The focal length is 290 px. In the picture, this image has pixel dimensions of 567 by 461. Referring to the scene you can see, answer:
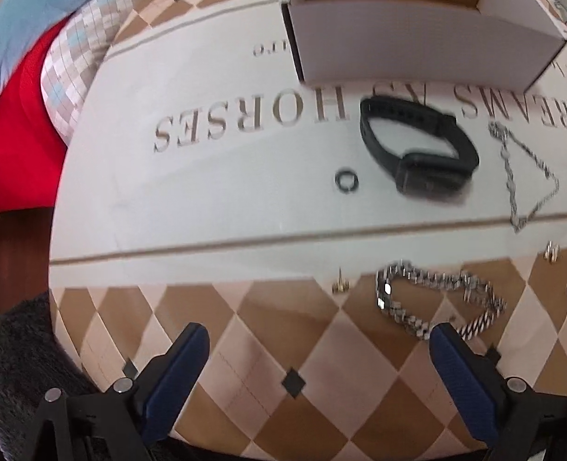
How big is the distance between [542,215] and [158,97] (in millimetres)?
301

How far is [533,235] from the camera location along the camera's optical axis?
0.425 feet

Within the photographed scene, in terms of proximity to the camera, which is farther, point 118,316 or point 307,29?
point 118,316

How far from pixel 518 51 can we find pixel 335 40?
121 millimetres

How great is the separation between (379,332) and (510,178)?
0.131 metres

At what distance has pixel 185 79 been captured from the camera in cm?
20.2

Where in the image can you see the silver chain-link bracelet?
[436, 300]

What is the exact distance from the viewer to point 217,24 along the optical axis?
0.211 meters

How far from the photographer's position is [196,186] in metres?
0.179

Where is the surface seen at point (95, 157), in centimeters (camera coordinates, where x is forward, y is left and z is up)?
(20.8, 16.9, 6.6)

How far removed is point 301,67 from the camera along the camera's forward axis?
163mm

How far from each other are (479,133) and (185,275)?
0.212 meters

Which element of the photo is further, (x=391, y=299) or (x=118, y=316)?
(x=118, y=316)

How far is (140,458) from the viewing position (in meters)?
0.040

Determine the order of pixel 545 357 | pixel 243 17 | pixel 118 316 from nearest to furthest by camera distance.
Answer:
pixel 545 357 → pixel 118 316 → pixel 243 17

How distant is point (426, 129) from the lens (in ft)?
0.497

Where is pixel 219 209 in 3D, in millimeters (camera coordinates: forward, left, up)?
(172, 40, 13)

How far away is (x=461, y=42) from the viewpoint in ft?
0.386
